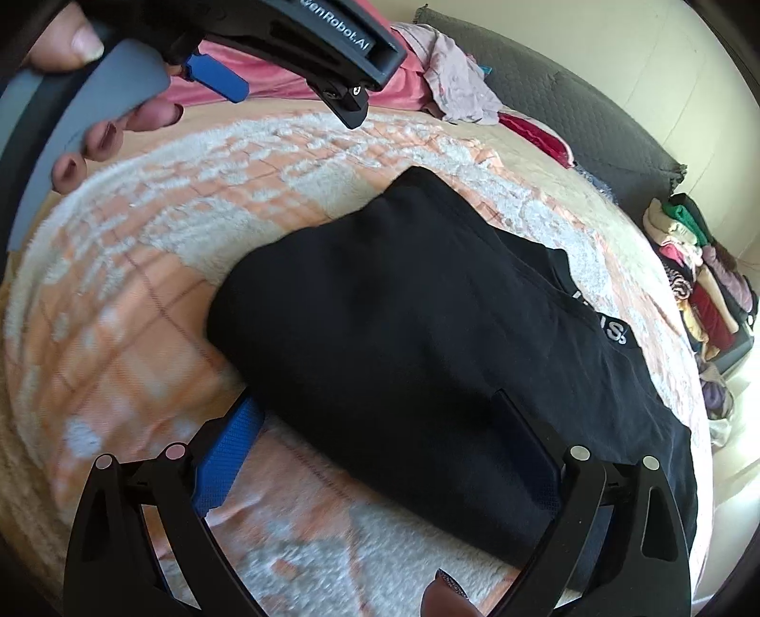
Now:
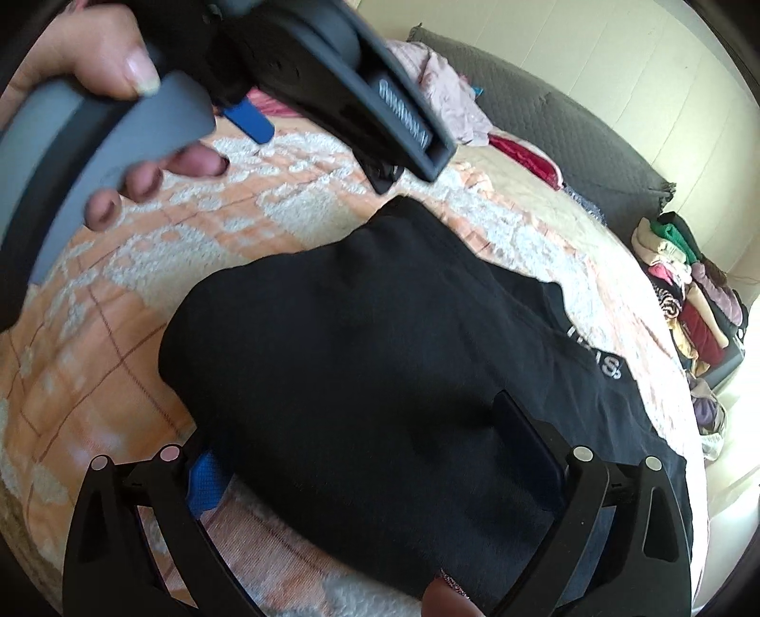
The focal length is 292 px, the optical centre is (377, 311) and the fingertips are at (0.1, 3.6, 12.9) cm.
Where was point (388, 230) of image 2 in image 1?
[402, 199]
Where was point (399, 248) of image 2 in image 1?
[413, 214]
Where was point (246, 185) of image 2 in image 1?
[268, 162]
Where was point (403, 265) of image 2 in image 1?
[419, 227]
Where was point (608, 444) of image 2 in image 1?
[612, 399]
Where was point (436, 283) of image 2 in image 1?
[449, 243]
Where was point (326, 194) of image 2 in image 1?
[344, 168]
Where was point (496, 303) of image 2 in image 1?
[504, 264]
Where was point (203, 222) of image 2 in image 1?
[232, 194]
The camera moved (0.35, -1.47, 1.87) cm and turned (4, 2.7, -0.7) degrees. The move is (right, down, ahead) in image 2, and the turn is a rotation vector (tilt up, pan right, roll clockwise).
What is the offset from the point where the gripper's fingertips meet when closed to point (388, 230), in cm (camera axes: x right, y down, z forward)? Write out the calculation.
In image 1: (402, 199)
Lens distortion: too large to triangulate
Depth by eye ~ 17.8 cm
Right of the camera = (x - centre x) * depth / focal length = (388 - 377) * 17.8 / 292 = 0.7 cm
Down from the camera = (y - centre y) * depth / focal length = (230 - 311) * 17.8 / 292 = -4.9 cm
From the fingertips = (right, down, depth) - fingertips = (0.7, -4.9, 17.8) - (0.1, 3.6, 12.9) = (0.6, -8.5, 4.9) cm
Between the fingers? no
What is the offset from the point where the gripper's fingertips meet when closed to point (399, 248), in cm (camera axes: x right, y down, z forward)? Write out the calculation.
In image 1: (413, 214)
Lens distortion: too large to triangulate
Depth by eye ~ 17.0 cm
Right of the camera = (x - centre x) * depth / focal length = (399 - 377) * 17.0 / 292 = 1.3 cm
Down from the camera = (y - centre y) * depth / focal length = (248 - 311) * 17.0 / 292 = -3.7 cm
From the fingertips = (right, down, depth) - fingertips = (1.3, -3.7, 17.0) - (0.1, 3.6, 12.9) = (1.2, -7.3, 4.1) cm
Between the fingers? no
